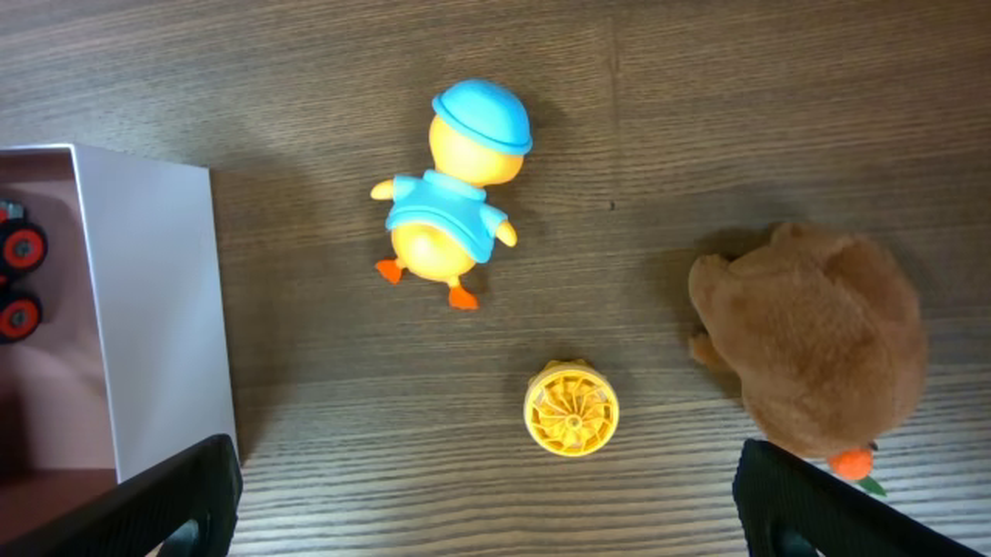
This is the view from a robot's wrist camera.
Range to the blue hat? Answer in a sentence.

The camera sees the blue hat at a depth of 9.4 in.

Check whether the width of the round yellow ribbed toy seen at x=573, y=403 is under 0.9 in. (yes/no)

no

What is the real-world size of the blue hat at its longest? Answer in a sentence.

The overall length of the blue hat works out to 1.8 in.

